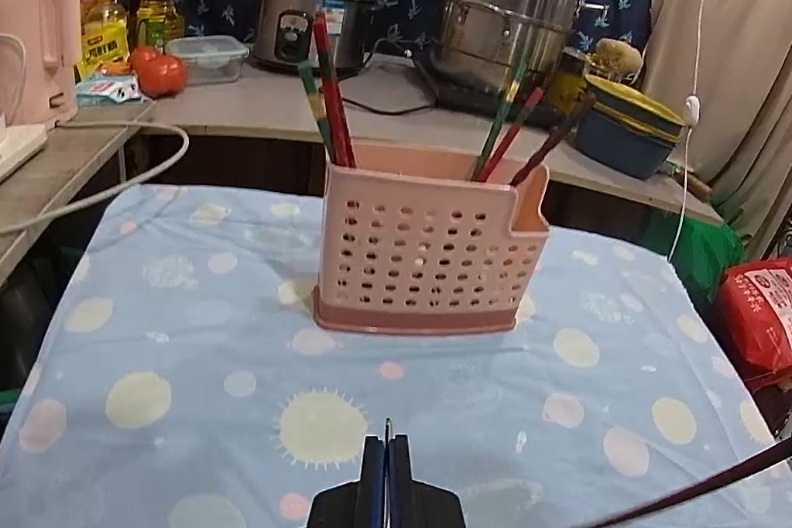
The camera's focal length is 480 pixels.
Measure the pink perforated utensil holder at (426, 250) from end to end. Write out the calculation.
True size ≈ 15.8 cm
Edge pixels: (423, 334), (443, 150)
Size in pixels = √((443 - 423)² + (334 - 150)²) = 185 px
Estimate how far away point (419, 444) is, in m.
0.33
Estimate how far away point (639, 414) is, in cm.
38.2
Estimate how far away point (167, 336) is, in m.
0.36
